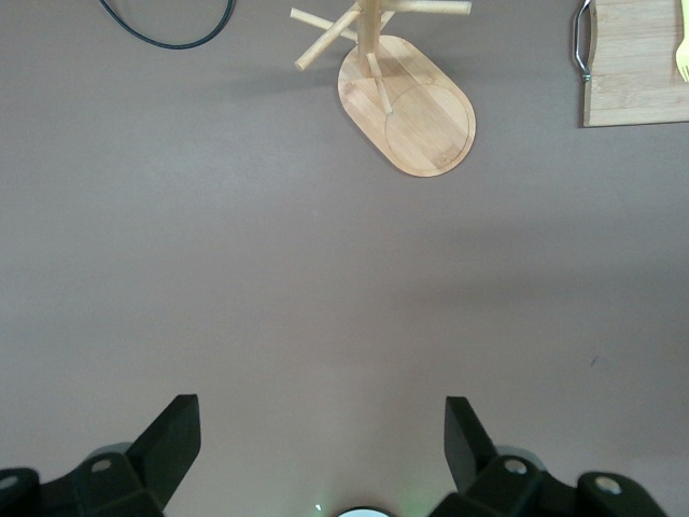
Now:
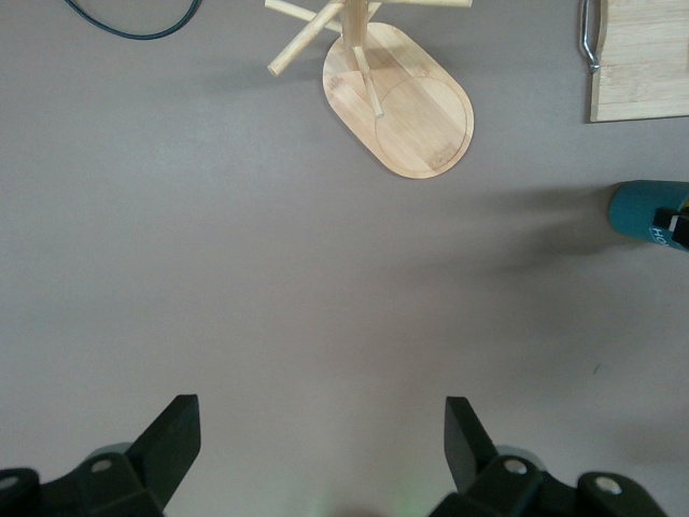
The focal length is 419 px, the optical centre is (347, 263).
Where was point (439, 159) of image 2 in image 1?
[444, 159]
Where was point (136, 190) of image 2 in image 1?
[164, 184]
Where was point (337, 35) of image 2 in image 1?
[352, 44]
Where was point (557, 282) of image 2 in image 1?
[554, 277]
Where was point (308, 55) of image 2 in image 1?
[325, 63]
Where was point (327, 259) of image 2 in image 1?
[339, 251]
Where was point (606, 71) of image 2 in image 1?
[597, 80]
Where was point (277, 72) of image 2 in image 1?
[303, 67]
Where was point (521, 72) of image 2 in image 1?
[519, 81]
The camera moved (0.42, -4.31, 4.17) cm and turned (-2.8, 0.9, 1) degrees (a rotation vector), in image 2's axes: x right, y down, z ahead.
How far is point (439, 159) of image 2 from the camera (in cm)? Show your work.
Match in image 1: (444, 159)
Lens distortion: small
Without the rotation = (444, 159) rotated by (2.8, -0.9, -1) degrees = (436, 136)
Shift in y = 136 - 159 = -23 px
Pixels from centre = 136 - 263 = -127 px
Depth = (focal length * move down - pixels from centre * move ahead) / shift = (419 * (-4.31) - (-127) * 4.17) / (-23) = (-1805.89 - (-529.59)) / (-23) = -1276.3 / (-23) = 55.5 cm
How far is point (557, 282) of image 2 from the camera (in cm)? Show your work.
Match in image 1: (554, 277)
Lens distortion: small
Without the rotation = (554, 277) rotated by (2.8, -0.9, -1) degrees = (546, 253)
Shift in y = 253 - 282 = -29 px
Pixels from centre = 253 - 263 = -10 px
Depth = (focal length * move down - pixels from centre * move ahead) / shift = (419 * (-4.31) - (-10) * 4.17) / (-29) = (-1805.89 - (-41.7)) / (-29) = -1764.19 / (-29) = 60.8 cm
